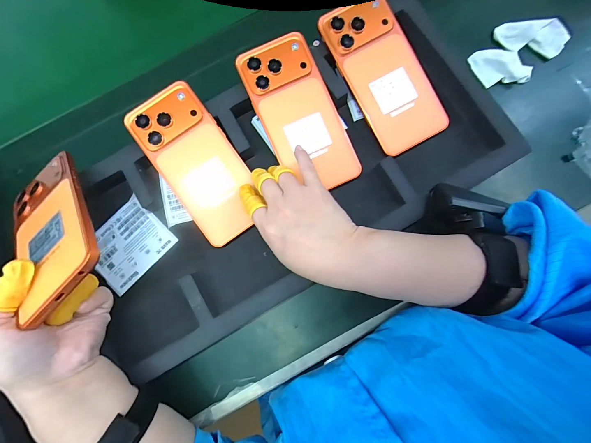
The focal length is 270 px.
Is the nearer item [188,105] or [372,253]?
[372,253]

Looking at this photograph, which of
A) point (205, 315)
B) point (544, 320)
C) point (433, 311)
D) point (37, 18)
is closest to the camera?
point (544, 320)

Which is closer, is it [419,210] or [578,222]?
[578,222]

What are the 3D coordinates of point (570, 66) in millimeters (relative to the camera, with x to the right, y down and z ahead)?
(303, -171, 298)

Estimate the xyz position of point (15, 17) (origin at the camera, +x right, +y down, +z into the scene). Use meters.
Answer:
(-0.533, -0.389, 0.513)

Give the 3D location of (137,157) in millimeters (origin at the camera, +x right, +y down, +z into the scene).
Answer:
(-166, -68, 283)

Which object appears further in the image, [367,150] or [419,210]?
[367,150]

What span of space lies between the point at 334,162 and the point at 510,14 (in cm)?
27.5

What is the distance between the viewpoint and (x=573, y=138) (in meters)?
0.29

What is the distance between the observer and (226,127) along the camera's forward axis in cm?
28.3

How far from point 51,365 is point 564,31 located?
1.907 ft

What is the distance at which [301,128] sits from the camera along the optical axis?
280 millimetres

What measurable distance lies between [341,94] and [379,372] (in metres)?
0.26

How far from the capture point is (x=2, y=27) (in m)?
0.51

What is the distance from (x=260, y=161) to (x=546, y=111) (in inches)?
13.29

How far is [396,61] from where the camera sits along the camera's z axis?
0.28 m

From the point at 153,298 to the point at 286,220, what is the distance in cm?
17.7

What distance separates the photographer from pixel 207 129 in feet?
0.91

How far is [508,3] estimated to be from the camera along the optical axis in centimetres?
31.3

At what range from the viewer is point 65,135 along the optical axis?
32.5 centimetres

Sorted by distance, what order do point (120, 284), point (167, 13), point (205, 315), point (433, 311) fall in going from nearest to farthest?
1. point (433, 311)
2. point (205, 315)
3. point (120, 284)
4. point (167, 13)

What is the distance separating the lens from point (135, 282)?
0.29 meters

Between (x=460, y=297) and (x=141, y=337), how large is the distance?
11.69 inches
